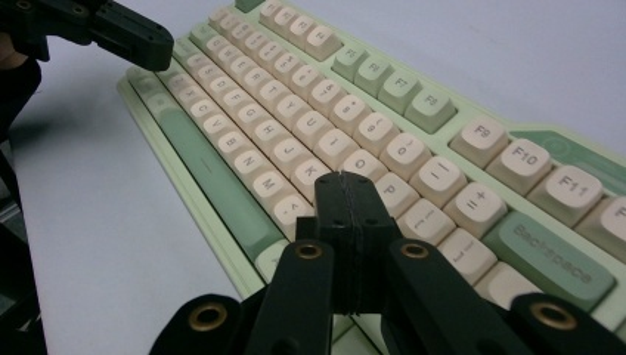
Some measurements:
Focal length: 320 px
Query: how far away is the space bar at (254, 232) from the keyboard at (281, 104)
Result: 76 millimetres.
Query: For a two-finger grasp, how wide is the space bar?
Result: 16 millimetres.
